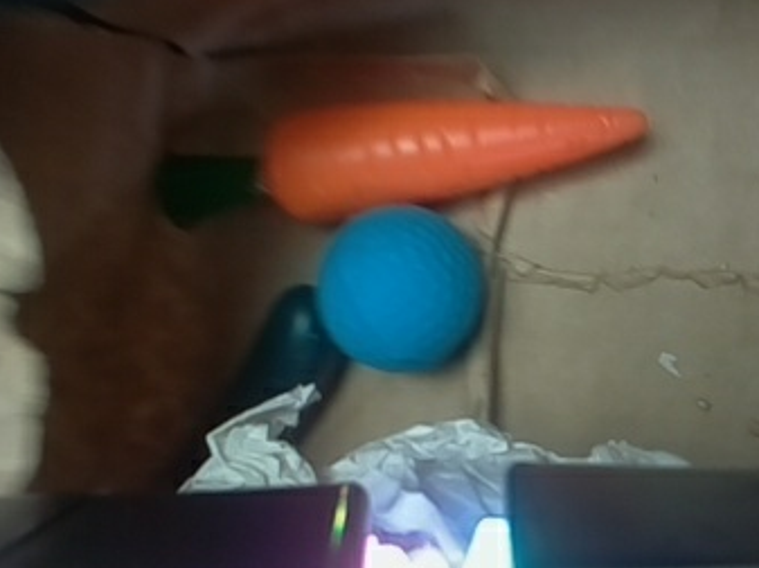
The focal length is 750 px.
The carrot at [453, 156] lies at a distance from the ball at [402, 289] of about 35 millimetres.
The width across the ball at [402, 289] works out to 40 millimetres.
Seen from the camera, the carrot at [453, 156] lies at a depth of 176 millimetres.
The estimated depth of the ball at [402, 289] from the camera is 165 millimetres.
